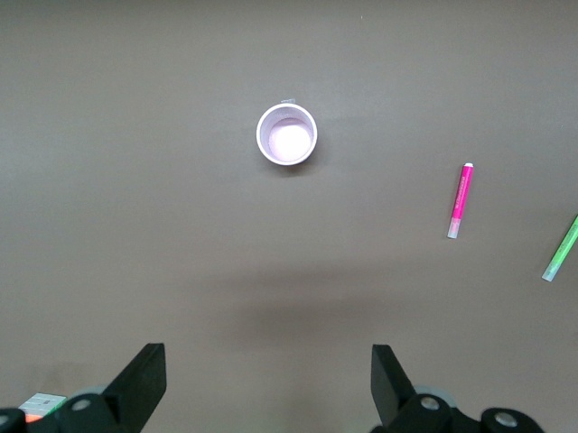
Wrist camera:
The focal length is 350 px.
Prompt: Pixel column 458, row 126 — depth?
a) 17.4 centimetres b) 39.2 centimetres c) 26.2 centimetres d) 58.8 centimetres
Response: d) 58.8 centimetres

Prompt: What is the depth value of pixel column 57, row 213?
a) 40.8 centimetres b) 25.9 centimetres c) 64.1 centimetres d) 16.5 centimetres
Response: c) 64.1 centimetres

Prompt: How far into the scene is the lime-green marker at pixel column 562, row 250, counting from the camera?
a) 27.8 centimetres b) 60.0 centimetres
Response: b) 60.0 centimetres

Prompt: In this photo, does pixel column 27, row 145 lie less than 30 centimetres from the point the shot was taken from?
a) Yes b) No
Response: b) No

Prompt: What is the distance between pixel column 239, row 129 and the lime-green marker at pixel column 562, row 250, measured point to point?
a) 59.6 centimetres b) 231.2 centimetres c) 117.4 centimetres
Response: a) 59.6 centimetres

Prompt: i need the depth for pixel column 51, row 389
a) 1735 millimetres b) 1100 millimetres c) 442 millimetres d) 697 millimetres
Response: d) 697 millimetres

